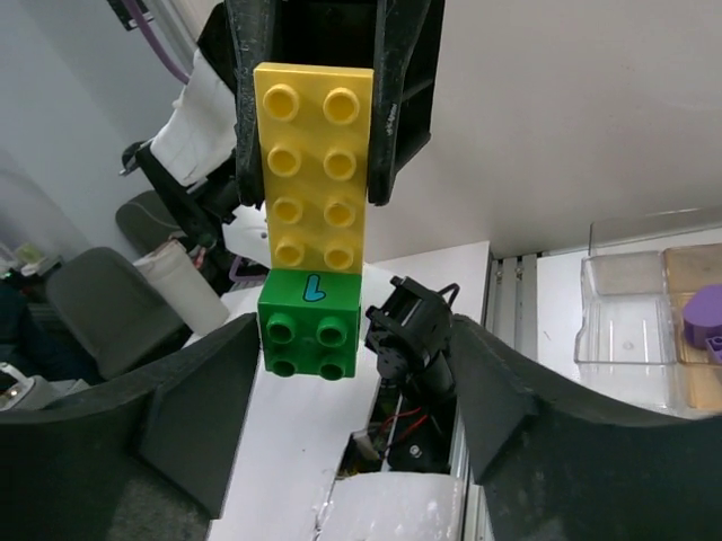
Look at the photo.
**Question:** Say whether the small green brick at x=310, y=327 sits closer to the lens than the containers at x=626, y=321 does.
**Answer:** yes

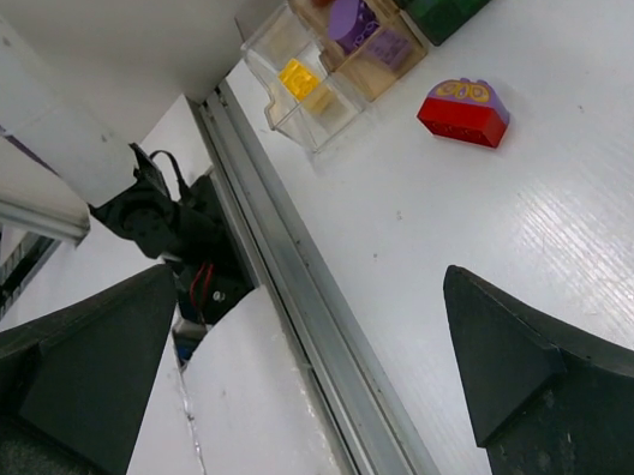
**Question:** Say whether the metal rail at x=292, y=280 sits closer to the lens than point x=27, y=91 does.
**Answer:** no

